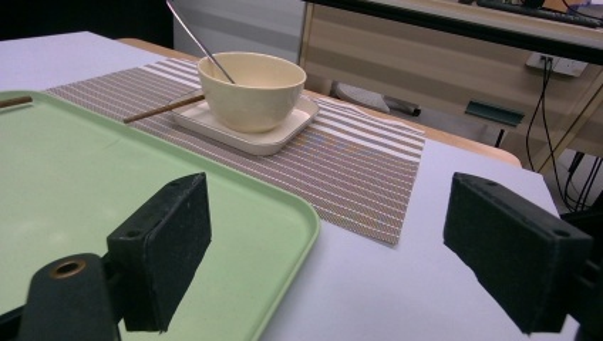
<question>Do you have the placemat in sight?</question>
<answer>yep</answer>
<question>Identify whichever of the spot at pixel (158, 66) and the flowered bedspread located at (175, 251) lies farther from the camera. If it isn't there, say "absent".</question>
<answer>absent</answer>
